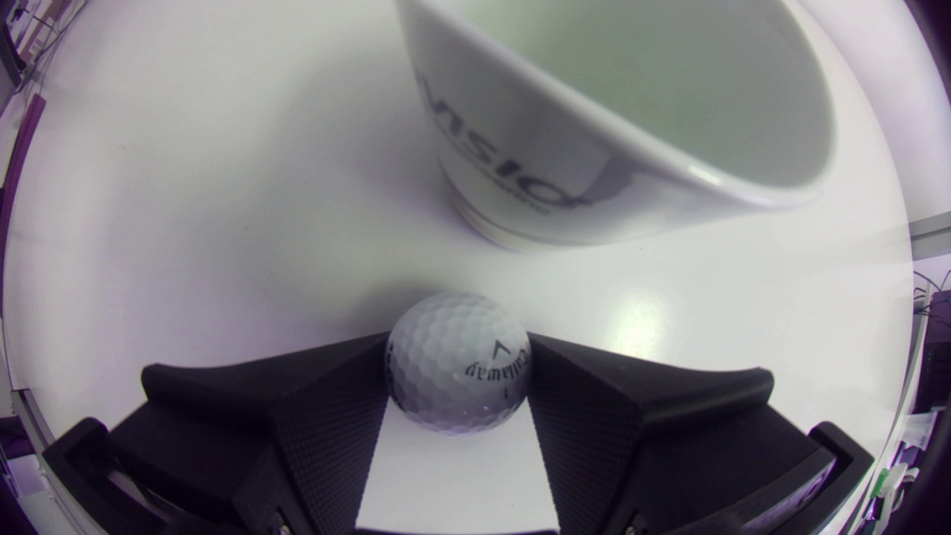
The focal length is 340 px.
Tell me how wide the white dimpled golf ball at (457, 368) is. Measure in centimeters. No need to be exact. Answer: ~5 centimeters
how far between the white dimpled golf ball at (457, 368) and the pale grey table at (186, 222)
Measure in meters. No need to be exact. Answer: ~0.14 meters
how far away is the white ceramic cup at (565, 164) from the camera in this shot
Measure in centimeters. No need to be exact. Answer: ~3 centimeters
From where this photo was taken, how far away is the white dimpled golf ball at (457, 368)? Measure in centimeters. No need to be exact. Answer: ~10 centimeters
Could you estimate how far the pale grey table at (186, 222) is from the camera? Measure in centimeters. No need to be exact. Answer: ~12 centimeters
